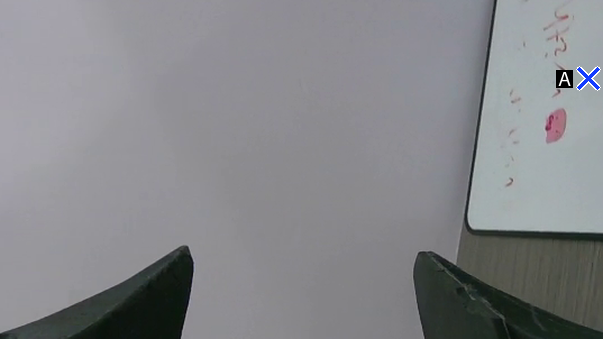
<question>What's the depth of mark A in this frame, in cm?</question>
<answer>33.8cm</answer>
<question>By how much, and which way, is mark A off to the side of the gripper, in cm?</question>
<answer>right: 21.3cm</answer>
